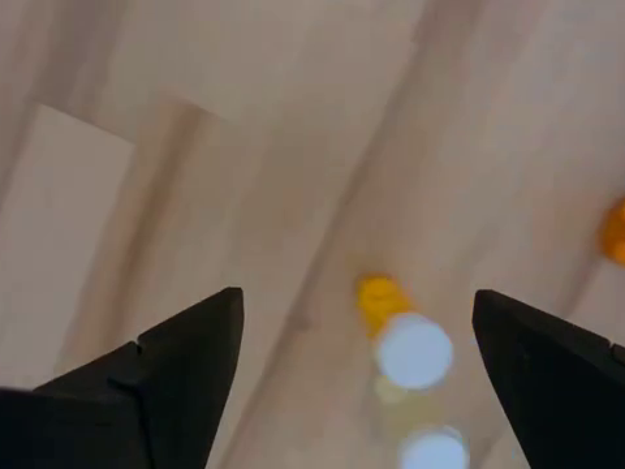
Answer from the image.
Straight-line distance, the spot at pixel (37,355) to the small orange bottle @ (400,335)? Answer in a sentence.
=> The spot at pixel (37,355) and the small orange bottle @ (400,335) sit about 16.8cm from each other.
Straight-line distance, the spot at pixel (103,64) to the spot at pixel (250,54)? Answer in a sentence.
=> The spot at pixel (103,64) and the spot at pixel (250,54) sit about 6.0cm from each other.
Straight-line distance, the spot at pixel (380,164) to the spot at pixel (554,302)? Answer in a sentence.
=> The spot at pixel (380,164) and the spot at pixel (554,302) sit about 12.1cm from each other.
